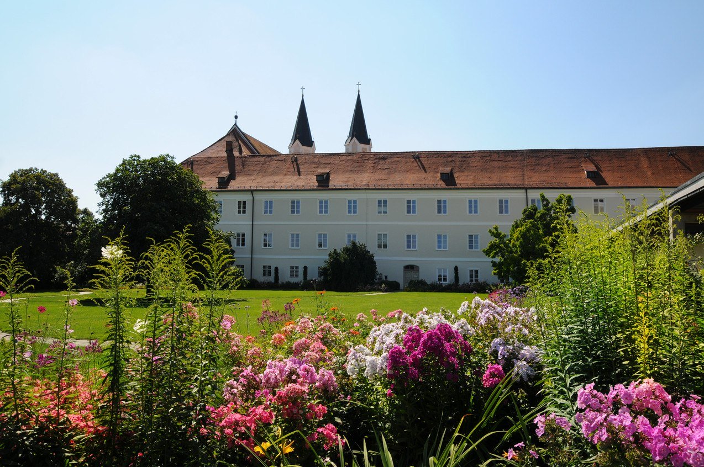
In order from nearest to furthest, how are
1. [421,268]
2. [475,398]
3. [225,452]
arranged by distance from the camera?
[225,452] < [475,398] < [421,268]

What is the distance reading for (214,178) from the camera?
149ft

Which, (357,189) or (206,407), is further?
(357,189)

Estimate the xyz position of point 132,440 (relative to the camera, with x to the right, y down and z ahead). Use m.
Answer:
(-1.41, 1.34, 3.28)

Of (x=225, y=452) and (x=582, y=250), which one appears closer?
(x=225, y=452)

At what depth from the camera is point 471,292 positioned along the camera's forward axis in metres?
34.6

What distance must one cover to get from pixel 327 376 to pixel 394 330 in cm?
148

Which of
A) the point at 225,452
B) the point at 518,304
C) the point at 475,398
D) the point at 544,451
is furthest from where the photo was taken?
the point at 518,304

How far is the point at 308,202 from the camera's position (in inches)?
1702

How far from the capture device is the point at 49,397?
384 centimetres

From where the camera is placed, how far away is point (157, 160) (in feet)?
99.0

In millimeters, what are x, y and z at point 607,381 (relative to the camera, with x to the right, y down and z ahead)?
(1872, 1085, 3742)

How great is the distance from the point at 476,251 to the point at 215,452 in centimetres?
3841

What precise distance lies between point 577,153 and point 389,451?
4354 centimetres

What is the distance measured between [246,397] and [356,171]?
40281mm

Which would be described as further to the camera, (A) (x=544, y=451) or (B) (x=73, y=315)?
(B) (x=73, y=315)

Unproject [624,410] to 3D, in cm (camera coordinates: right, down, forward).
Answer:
(141, 91, 263)

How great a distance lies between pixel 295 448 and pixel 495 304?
4219mm

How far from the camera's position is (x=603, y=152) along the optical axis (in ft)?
138

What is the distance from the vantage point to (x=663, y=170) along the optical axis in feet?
131

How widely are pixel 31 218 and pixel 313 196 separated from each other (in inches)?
1020

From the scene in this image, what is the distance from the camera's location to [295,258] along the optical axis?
43.0 metres

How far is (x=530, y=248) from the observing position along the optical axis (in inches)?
1051
